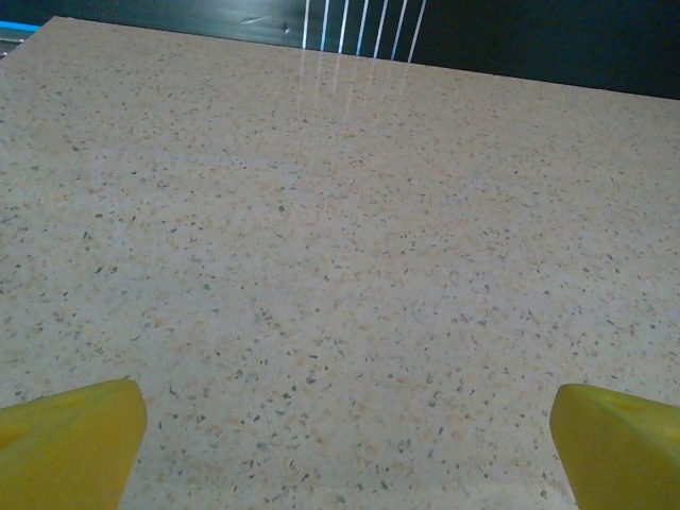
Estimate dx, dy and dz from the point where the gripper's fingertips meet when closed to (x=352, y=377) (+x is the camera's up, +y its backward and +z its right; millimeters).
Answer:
(-20, -87, 4)

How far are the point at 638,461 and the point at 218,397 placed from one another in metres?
0.141

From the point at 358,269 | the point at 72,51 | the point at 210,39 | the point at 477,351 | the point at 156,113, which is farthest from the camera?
the point at 210,39

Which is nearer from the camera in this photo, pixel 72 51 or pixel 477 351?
pixel 477 351

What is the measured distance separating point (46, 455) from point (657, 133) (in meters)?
0.522

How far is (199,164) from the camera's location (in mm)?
265

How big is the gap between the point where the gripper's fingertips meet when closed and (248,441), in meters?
0.081

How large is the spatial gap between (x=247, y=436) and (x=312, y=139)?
21.3cm

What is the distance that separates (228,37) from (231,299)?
1.037ft

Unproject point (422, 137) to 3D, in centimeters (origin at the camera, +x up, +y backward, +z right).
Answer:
(9.4, -33.1, 6.6)

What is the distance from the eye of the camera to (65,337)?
0.173 metres

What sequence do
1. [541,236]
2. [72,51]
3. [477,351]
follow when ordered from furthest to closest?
[72,51]
[541,236]
[477,351]

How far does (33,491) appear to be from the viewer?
0.063 meters

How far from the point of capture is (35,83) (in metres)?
0.300

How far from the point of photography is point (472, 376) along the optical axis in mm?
190

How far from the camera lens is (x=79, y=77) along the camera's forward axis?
31.6cm

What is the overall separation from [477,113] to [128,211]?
30.3cm

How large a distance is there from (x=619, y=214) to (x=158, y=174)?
32.0 centimetres

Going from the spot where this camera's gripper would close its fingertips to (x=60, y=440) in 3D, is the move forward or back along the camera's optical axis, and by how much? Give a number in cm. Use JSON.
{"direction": "back", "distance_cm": 2.5}

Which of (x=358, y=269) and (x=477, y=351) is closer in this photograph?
(x=477, y=351)

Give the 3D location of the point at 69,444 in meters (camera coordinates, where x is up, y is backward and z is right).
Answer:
(-0.033, -0.070, -0.046)

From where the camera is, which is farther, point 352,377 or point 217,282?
point 217,282

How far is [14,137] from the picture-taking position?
256 mm

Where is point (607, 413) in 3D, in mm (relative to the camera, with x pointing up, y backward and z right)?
(-29, -75, 49)

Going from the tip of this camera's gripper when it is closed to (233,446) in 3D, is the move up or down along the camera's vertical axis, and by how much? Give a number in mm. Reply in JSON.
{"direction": "down", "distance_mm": 38}

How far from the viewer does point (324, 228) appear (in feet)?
0.792

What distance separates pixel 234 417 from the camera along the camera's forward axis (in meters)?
0.161
